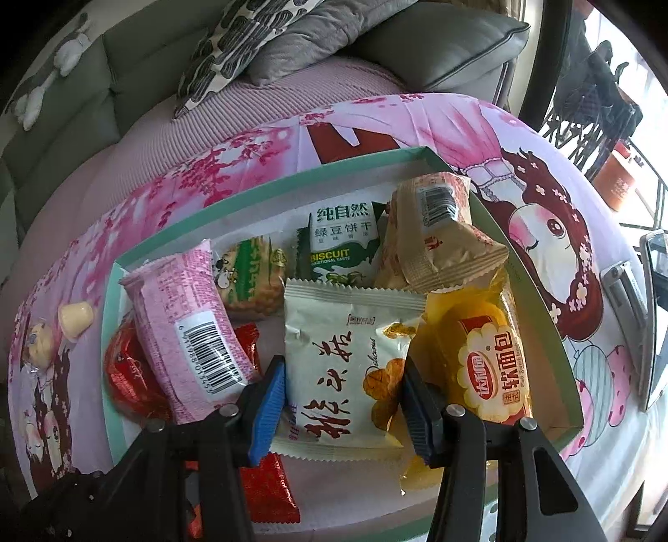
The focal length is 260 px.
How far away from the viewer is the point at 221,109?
30.1 cm

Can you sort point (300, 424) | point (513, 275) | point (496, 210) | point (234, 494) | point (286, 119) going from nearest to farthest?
1. point (234, 494)
2. point (300, 424)
3. point (513, 275)
4. point (496, 210)
5. point (286, 119)

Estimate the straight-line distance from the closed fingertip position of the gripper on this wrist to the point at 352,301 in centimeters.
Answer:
3.8

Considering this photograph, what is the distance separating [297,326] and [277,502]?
10.4 centimetres

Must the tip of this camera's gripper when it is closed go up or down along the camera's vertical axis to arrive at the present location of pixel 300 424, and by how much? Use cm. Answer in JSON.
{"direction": "down", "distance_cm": 2.2}

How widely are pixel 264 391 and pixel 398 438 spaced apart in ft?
0.217

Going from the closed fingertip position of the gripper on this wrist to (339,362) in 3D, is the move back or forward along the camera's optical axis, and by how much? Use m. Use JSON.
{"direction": "back", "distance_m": 0.023}

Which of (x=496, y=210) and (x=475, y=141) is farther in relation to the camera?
(x=475, y=141)

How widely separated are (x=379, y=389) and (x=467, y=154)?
0.242 m

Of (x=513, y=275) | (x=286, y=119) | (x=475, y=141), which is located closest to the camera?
(x=513, y=275)

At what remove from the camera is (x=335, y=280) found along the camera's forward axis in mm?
135

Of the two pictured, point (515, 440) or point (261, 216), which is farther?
point (261, 216)

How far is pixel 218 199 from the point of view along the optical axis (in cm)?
21.1

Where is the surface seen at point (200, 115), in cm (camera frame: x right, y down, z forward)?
(-23.0, -29.7, 30.3)

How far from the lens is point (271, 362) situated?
0.108 m

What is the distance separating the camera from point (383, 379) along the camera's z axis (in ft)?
0.337

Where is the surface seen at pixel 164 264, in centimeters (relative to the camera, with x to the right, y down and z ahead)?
(-9.2, -1.6, 11.3)

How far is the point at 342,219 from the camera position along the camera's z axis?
15.3cm

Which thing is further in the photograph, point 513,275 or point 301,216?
point 301,216

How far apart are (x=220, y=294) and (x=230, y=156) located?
7.48 inches

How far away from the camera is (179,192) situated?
0.745 ft

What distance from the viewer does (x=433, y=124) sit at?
0.775 feet

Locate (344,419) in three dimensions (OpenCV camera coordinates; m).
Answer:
(0.003, 0.054, 0.102)

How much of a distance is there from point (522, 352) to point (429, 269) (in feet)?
0.187

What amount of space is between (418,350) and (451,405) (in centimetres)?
4.4

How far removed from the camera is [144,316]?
101 mm

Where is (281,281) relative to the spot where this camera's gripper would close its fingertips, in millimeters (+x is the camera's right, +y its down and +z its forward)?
(-34, -44, 14)
